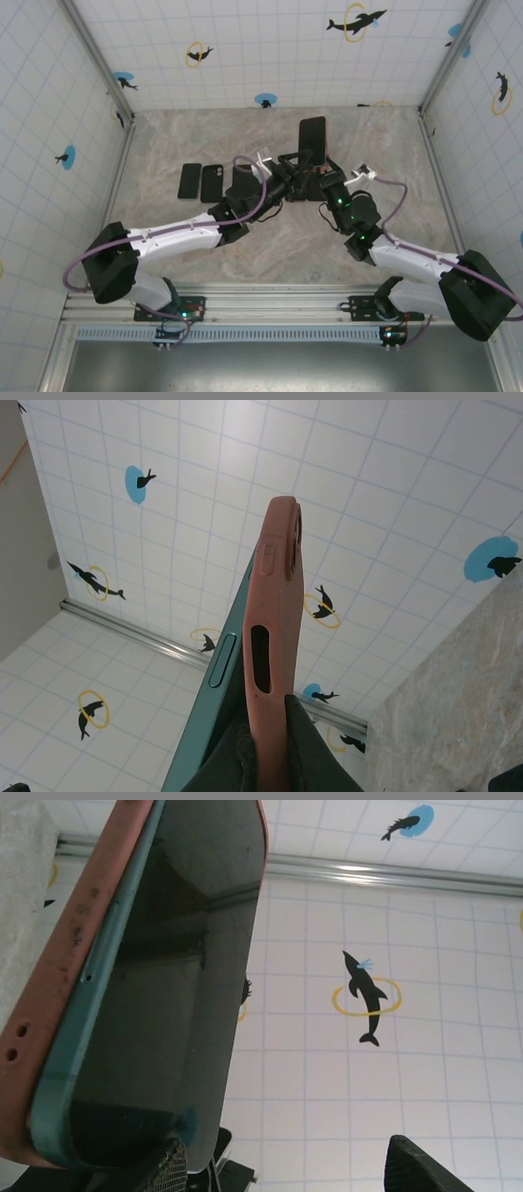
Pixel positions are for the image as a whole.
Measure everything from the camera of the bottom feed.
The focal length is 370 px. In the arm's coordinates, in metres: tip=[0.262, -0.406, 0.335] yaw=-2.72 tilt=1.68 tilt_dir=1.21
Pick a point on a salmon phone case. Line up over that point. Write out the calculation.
Salmon phone case: pixel (36, 1026)
Going straight down, the gripper lands at: (134, 1158)
Gap right in the image ~ 0.027 m (as if seen from straight overhead; perspective puts the point's pixel left of the landing spot)
Gap up in the image ~ -0.025 m (as if seen from straight overhead; perspective puts the point's pixel above the landing spot)
Image right, in the arm's axes = (cos(yaw), sin(yaw)) = (cos(-2.72), sin(-2.72)) = (-0.912, -0.409)
Image up, in the arm's axes = (-sin(yaw), cos(yaw)) = (0.409, -0.912)
Move = gap right * image right + gap up * image up = 0.027 * (-0.912, -0.409) + (-0.025) * (0.409, -0.912) = (-0.035, 0.012) m
New position = tip + move = (0.262, -0.406) + (-0.035, 0.012) = (0.227, -0.394) m
Distance to move = sqrt((-0.035)**2 + 0.012**2) = 0.037 m
Lined up before moving (within 0.02 m)? 0.037 >= 0.02, so no
